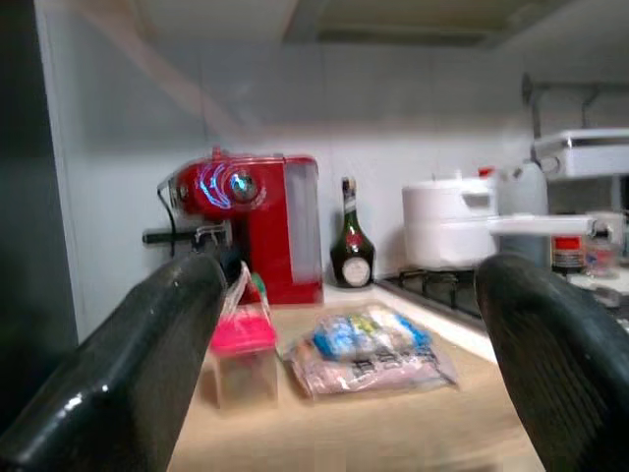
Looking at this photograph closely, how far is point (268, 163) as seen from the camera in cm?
65.5

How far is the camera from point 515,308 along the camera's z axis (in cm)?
7.7

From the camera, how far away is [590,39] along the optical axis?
3.189ft

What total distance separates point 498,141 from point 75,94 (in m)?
0.956

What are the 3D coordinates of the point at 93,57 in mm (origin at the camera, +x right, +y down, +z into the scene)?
(-440, -359, 782)

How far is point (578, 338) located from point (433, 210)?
0.711m

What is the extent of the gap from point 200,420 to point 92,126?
0.678 metres

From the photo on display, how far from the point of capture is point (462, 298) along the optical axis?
62.2cm

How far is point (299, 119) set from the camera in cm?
86.3

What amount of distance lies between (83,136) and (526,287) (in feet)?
2.941

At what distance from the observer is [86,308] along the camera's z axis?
76.2 centimetres

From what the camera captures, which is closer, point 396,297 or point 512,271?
point 512,271

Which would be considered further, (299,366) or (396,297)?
(396,297)

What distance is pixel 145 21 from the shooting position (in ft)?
2.343

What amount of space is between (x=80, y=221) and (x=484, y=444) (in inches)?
30.30

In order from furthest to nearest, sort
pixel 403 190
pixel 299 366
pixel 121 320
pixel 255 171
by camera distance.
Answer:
pixel 403 190 > pixel 255 171 > pixel 299 366 > pixel 121 320

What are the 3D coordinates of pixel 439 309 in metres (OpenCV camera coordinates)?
(0.189, 0.107, 0.617)

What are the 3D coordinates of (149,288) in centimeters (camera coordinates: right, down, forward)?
(-3.0, 0.9, 7.2)

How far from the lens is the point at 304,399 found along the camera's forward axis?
357 mm

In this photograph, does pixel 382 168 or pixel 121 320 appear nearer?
pixel 121 320

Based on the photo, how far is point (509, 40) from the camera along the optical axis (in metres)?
0.932

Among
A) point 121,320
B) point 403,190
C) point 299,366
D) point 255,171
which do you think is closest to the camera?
point 121,320

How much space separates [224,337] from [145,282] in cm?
30.2
